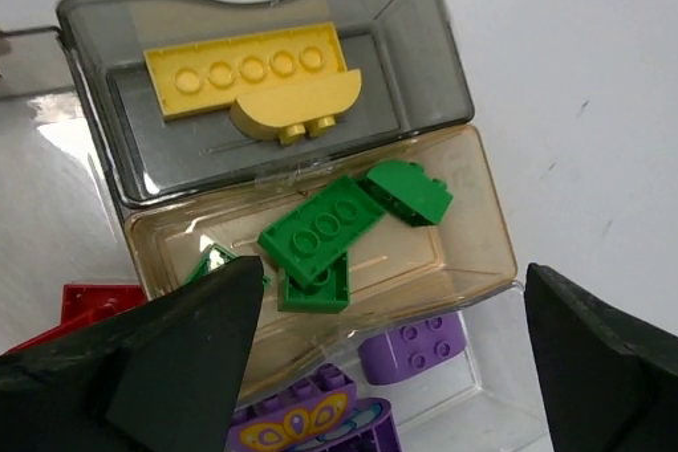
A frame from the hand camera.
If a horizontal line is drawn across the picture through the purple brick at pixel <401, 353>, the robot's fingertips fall above it.
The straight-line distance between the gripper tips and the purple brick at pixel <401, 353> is 14 centimetres.
